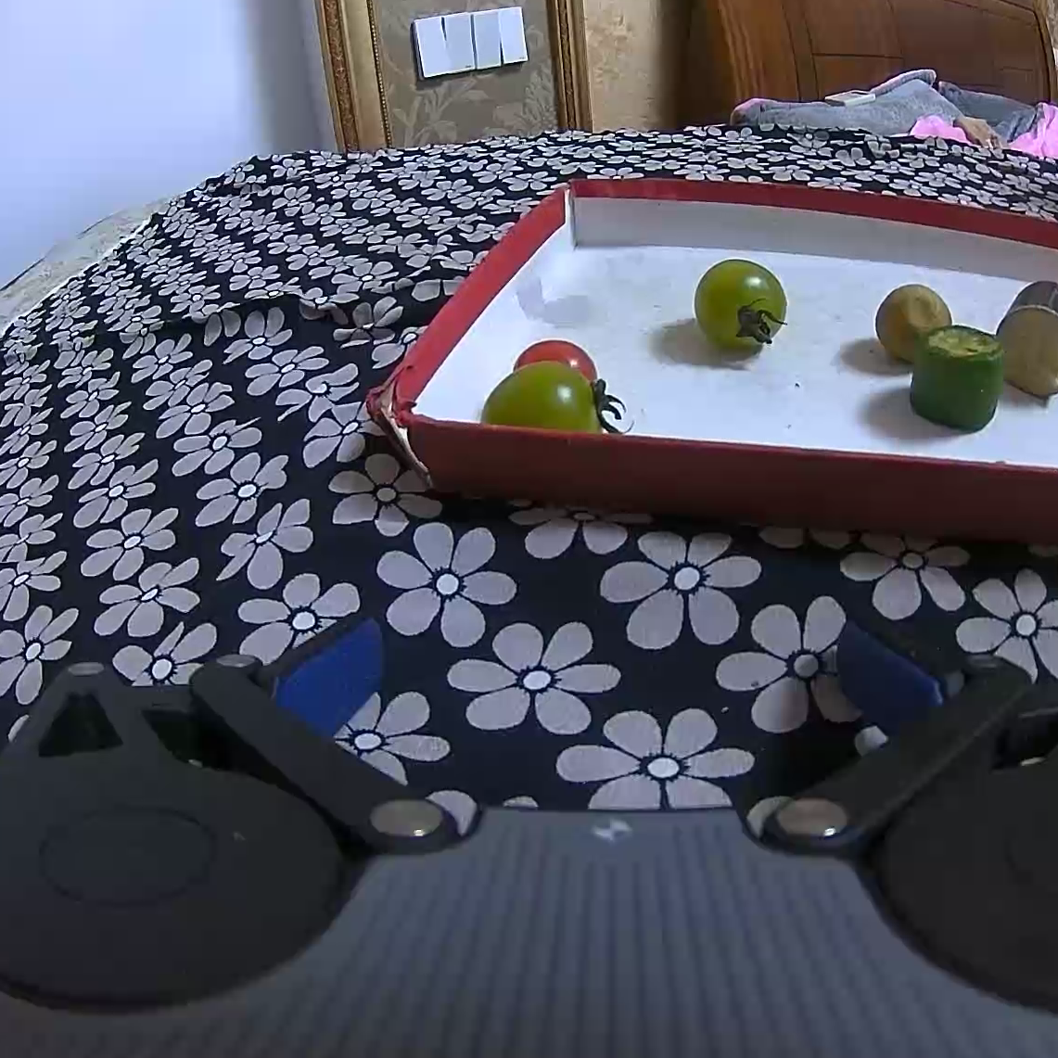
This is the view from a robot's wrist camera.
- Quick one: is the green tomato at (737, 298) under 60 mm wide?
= Yes
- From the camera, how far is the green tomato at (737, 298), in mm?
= 239
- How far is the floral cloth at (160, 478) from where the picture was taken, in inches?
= 8.5
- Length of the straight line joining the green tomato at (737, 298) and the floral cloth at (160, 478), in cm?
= 22.2
